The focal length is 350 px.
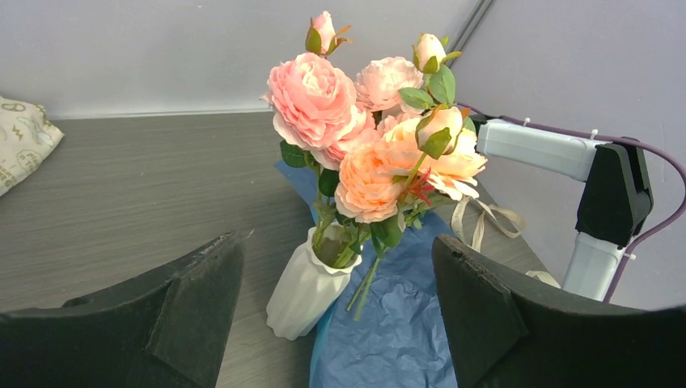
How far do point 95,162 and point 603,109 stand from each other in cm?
102.1

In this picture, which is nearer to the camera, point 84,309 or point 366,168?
point 84,309

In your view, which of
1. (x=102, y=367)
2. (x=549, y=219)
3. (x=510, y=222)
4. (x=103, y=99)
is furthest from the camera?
(x=510, y=222)

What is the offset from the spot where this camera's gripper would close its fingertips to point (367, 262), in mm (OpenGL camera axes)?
(51, -114, -549)

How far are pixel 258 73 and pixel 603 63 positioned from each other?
2.454 ft

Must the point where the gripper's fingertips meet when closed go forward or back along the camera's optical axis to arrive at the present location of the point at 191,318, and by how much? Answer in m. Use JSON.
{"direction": "back", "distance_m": 0.052}

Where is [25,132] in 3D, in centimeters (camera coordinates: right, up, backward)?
(-52.3, 10.6, -56.9)

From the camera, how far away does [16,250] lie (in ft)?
1.65

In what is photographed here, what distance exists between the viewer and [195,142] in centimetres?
73.5

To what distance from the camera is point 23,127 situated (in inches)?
22.46

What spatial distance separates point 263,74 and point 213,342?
0.79 meters

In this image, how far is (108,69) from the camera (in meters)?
0.65

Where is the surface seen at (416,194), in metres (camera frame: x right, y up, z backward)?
(0.050, 0.001, -0.240)

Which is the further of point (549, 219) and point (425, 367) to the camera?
point (549, 219)

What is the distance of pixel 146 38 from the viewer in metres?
0.63

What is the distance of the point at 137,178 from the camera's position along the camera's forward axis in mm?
638

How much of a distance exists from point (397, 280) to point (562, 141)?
37.3cm

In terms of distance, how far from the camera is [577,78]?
772mm

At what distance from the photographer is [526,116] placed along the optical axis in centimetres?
88.5

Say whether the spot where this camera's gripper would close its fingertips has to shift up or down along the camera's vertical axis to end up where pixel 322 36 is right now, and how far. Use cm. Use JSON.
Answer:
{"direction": "up", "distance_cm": 14.3}

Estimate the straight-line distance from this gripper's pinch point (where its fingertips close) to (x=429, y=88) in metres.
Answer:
0.22

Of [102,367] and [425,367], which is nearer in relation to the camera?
[102,367]

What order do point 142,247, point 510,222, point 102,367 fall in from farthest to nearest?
point 510,222, point 142,247, point 102,367

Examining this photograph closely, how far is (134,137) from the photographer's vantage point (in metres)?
0.69

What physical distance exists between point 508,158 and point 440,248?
1.586ft

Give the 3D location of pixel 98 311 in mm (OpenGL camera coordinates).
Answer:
(-44, -21, -62)

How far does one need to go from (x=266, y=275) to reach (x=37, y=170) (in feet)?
1.39
